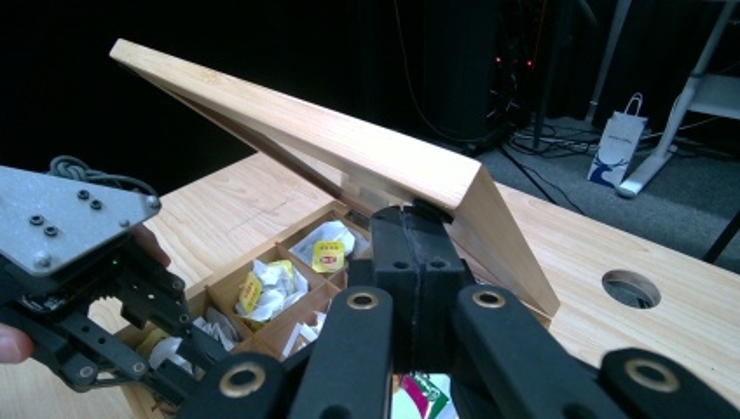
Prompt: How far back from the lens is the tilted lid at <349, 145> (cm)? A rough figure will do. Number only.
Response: 9

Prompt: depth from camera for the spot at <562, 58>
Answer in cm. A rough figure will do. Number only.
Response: 192

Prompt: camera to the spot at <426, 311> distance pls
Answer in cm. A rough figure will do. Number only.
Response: 8

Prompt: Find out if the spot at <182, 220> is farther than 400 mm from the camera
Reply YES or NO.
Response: YES

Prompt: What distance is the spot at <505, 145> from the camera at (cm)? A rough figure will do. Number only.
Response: 192

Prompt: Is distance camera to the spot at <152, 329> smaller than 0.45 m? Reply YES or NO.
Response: YES

